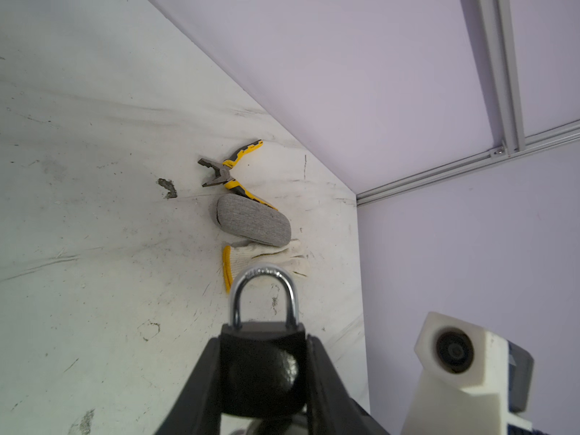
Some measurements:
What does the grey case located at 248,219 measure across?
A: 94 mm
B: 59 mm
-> B
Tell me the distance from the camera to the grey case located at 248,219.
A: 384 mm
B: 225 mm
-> A
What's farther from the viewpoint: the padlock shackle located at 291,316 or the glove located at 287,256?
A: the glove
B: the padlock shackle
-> A
